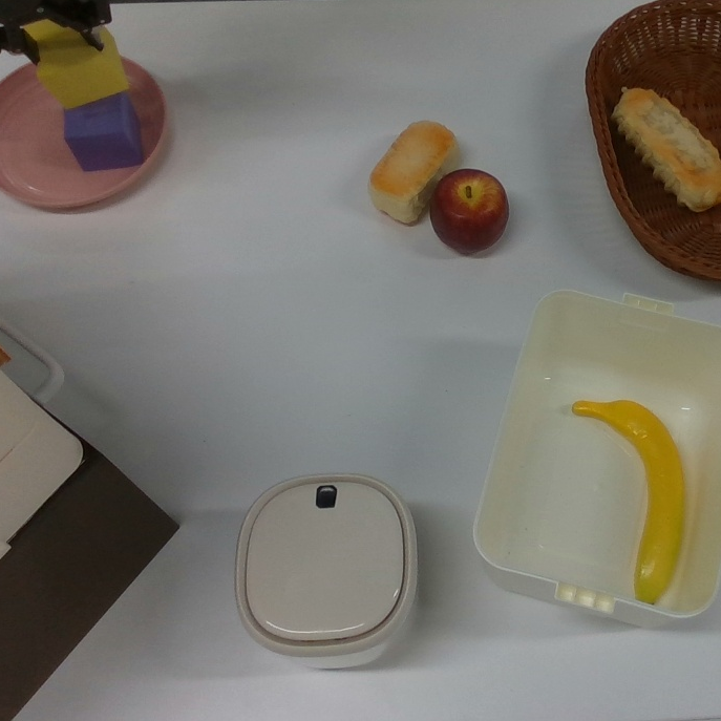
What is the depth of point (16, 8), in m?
0.73
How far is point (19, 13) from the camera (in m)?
0.74
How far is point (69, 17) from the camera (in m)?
0.80
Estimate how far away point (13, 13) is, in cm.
73.5
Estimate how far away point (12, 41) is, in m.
0.81
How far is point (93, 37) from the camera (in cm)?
85.5
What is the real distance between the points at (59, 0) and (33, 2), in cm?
4.6
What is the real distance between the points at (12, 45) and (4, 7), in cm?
10.3
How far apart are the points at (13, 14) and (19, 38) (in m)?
0.07
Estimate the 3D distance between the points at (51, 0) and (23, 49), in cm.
8.0
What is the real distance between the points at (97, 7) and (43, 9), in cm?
4.7
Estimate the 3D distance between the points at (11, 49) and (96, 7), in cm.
9.0
